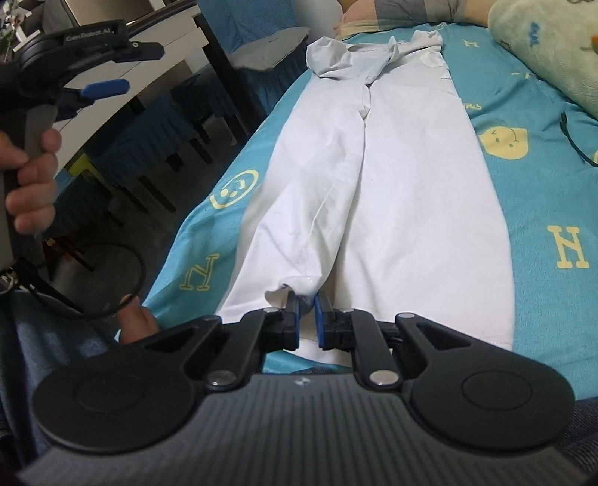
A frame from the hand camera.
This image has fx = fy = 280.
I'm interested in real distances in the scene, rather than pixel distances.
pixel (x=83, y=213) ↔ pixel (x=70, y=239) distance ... 11.5 inches
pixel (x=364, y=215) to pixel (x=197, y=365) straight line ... 8.1 inches
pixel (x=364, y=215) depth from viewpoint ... 9.7 inches
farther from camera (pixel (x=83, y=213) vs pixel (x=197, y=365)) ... pixel (x=83, y=213)
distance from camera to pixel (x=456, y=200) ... 8.6 inches
